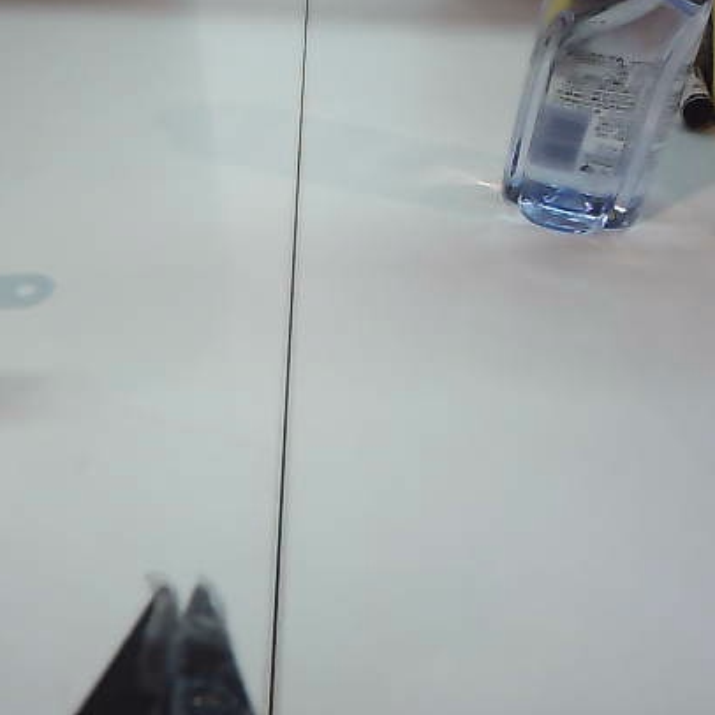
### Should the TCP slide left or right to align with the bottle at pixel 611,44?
I'd say right.

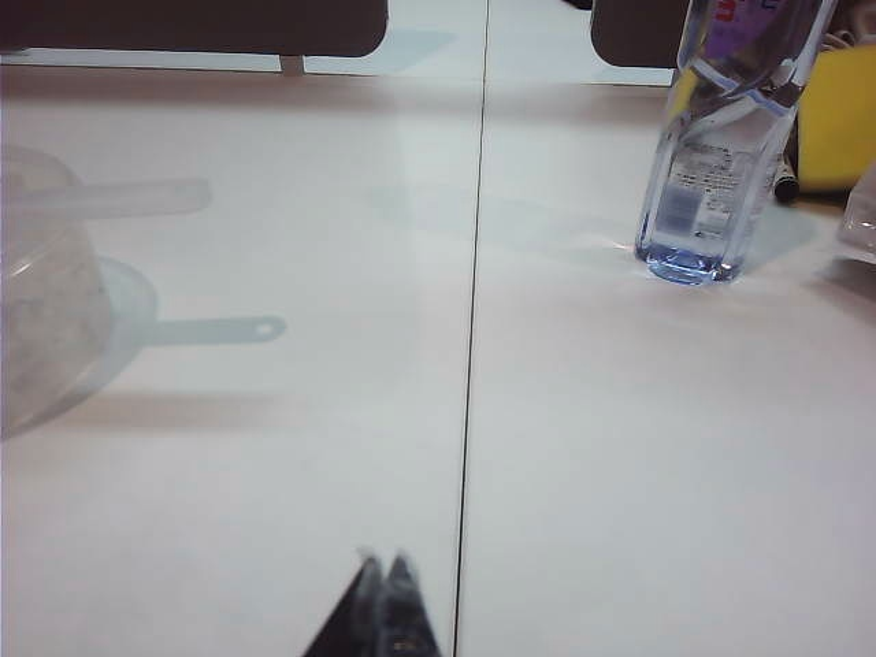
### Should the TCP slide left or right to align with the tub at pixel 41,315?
I'd say left.

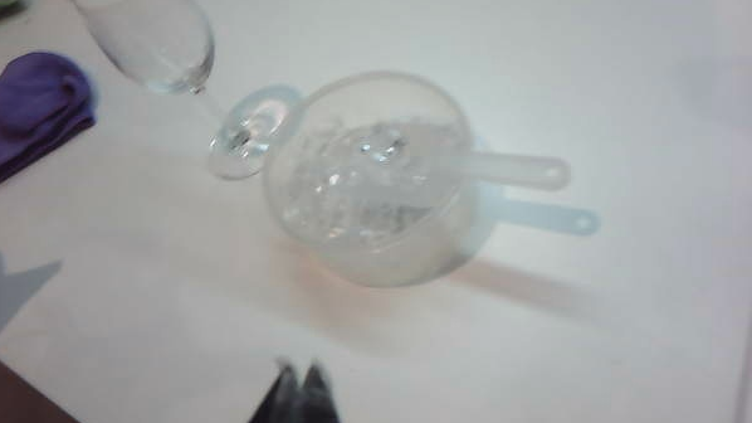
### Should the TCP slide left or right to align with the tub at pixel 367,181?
I'd say right.

